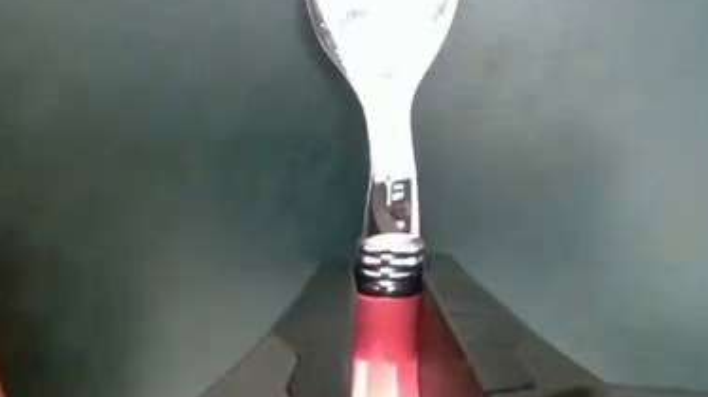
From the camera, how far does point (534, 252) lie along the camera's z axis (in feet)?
0.425

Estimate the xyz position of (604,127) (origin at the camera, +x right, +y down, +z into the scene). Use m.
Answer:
(0.049, -0.014, 0.125)

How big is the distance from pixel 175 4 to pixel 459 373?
0.272 feet

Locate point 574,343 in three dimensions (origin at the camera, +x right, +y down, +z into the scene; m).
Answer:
(0.046, 0.031, 0.135)

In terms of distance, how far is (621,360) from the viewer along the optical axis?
0.137m

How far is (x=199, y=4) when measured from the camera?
0.112 meters

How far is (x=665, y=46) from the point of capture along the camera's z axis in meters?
0.122

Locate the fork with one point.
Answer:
(387, 8)

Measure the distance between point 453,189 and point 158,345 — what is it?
6.9 cm

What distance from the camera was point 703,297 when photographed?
0.443 ft

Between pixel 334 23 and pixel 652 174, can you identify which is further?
pixel 652 174

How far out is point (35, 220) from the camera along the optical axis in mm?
119

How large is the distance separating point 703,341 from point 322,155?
0.091 meters

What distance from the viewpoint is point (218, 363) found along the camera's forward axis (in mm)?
130

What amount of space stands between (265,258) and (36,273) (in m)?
0.047

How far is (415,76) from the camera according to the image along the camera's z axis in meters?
0.108

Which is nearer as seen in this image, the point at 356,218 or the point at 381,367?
the point at 381,367
